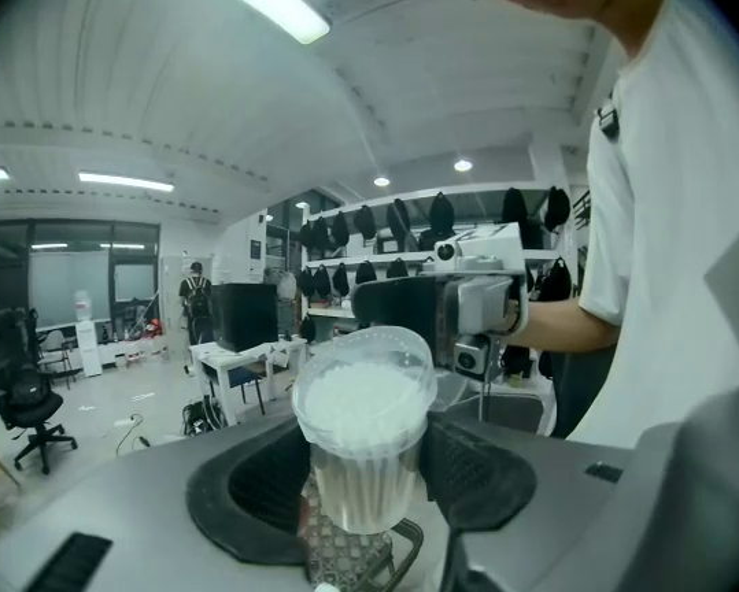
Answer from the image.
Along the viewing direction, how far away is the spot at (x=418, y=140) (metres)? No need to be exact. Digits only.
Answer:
1.97
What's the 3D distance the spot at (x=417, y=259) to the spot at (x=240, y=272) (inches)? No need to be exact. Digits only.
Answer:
174
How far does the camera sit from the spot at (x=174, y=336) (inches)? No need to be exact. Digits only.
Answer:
112
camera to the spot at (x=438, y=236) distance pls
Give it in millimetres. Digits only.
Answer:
1550
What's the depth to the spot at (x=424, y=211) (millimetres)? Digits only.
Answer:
1657
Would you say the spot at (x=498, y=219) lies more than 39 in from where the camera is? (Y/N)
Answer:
Y.
